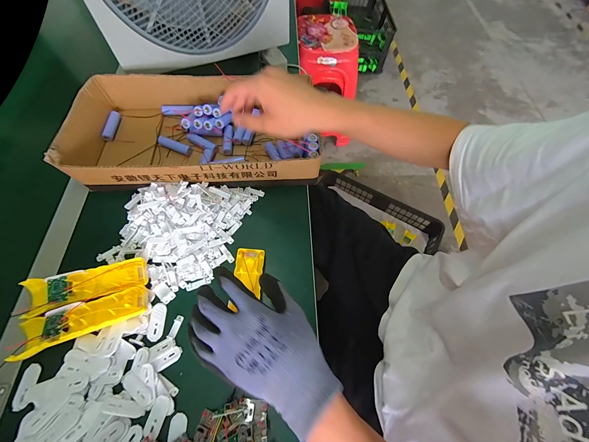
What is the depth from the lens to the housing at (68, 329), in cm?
34.1
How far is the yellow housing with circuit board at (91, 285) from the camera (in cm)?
36.3
